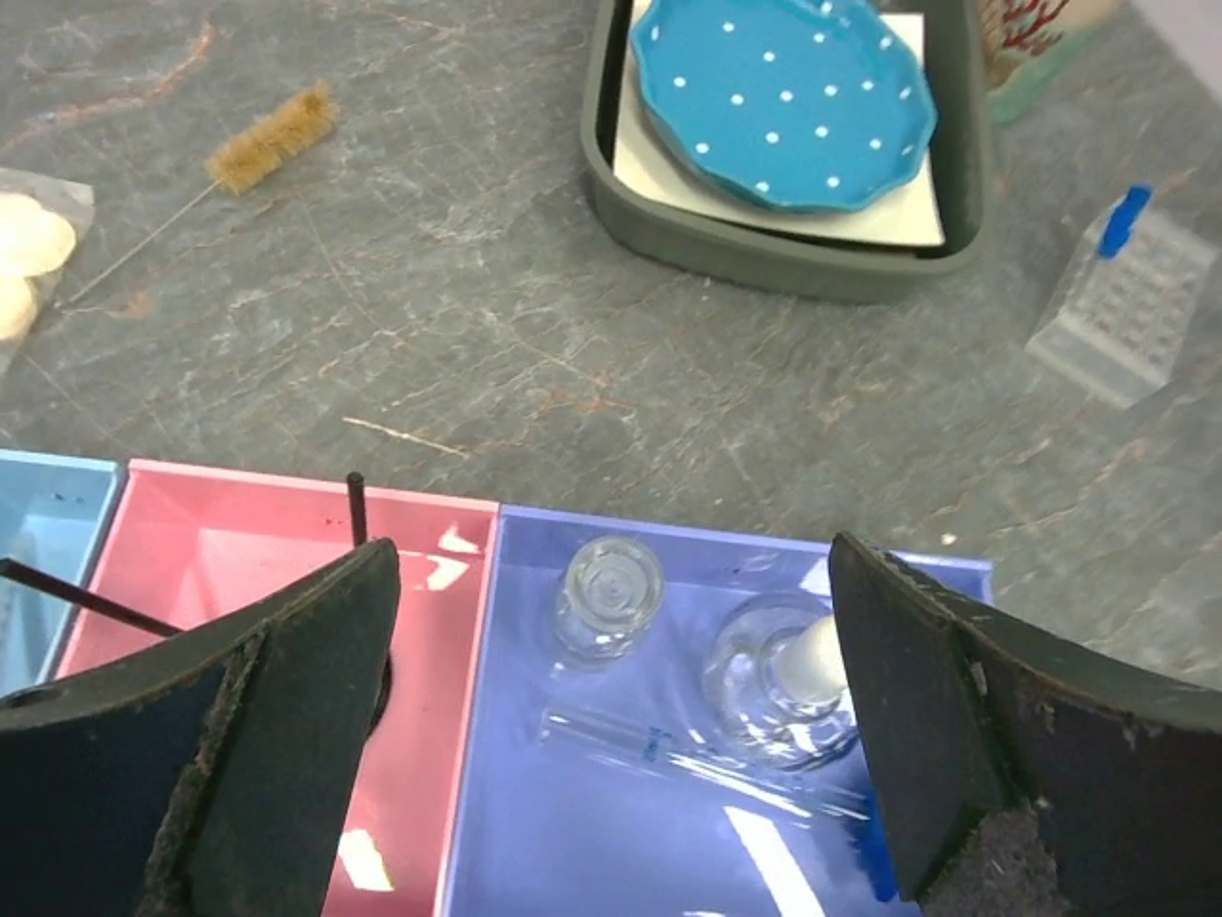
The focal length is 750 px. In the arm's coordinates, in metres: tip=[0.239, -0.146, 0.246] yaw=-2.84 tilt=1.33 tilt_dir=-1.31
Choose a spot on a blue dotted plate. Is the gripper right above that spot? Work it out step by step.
Blue dotted plate: at (795, 104)
Spot straight below the gripper: (541, 706)
Error right in the picture ≈ 0.141 m
Error up in the picture ≈ 0.362 m
Picture right, in the arm's axes = (cos(yaw), sin(yaw)) = (cos(-2.84), sin(-2.84)) = (-0.955, -0.297)
Picture up, in the arm's axes = (-sin(yaw), cos(yaw)) = (0.297, -0.955)
Move = error right * picture right + error up * picture up = 0.141 * (-0.955, -0.297) + 0.362 * (0.297, -0.955) = (-0.027, -0.388) m
Goal = tip + move = (0.239, -0.146) + (-0.027, -0.388) = (0.212, -0.534) m
Distance to move = sqrt((-0.027)^2 + (-0.388)^2) = 0.389 m
Lined up (within 0.02 m)? 0.389 >= 0.02, so no
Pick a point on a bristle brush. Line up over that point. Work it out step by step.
Bristle brush: at (249, 157)
Spot straight below the gripper: (541, 706)
Error right in the picture ≈ -0.187 m
Error up in the picture ≈ 0.301 m
Picture right, in the arm's axes = (cos(yaw), sin(yaw)) = (cos(-2.84), sin(-2.84)) = (-0.955, -0.297)
Picture up, in the arm's axes = (-sin(yaw), cos(yaw)) = (0.297, -0.955)
Move = error right * picture right + error up * picture up = -0.187 * (-0.955, -0.297) + 0.301 * (0.297, -0.955) = (0.268, -0.232) m
Goal = tip + move = (0.239, -0.146) + (0.268, -0.232) = (0.507, -0.378) m
Distance to move = sqrt(0.268^2 + (-0.232)^2) = 0.354 m
Lined up to begin with (within 0.02 m)? 0.354 >= 0.02, so no
